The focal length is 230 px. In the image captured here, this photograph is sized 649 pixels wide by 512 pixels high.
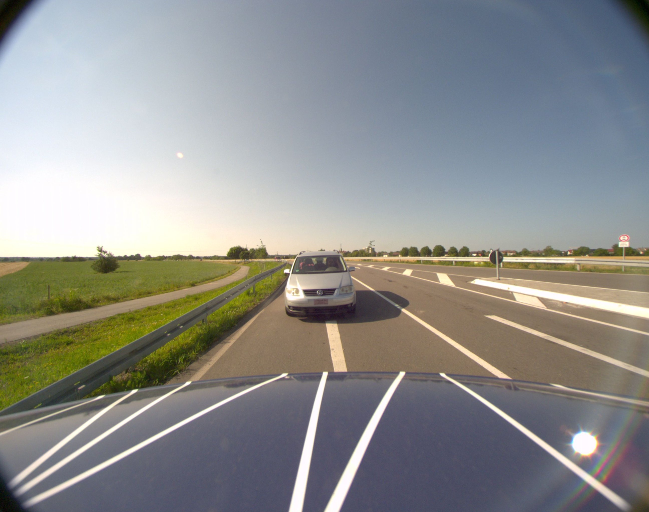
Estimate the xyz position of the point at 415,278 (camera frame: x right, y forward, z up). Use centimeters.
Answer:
(511, 1303, -113)

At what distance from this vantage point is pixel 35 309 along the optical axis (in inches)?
415

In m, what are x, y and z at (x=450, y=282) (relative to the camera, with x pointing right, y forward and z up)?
(6.16, 11.29, -1.16)

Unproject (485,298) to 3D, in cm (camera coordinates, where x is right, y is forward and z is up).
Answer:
(524, 747, -131)

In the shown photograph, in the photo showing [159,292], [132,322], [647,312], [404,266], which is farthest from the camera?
[404,266]

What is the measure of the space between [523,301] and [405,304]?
3.47 m

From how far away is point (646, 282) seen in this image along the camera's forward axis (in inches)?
361

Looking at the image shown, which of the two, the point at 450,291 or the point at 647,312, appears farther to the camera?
the point at 450,291

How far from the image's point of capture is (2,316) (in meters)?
9.71

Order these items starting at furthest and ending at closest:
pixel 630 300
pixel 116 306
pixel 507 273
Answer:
pixel 507 273
pixel 116 306
pixel 630 300

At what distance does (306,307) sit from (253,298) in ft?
13.5

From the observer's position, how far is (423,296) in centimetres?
819

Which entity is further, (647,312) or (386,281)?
(386,281)

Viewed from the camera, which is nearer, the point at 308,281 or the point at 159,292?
the point at 308,281

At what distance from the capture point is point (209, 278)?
105 ft

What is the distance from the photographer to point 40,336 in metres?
6.89

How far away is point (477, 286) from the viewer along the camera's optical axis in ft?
31.5

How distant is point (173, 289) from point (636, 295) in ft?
89.2

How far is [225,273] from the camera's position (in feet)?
148

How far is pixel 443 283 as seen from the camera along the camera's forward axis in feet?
35.8

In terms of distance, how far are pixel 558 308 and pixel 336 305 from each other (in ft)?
19.6

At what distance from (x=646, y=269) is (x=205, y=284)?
32.3 meters

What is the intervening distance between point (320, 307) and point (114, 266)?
236ft
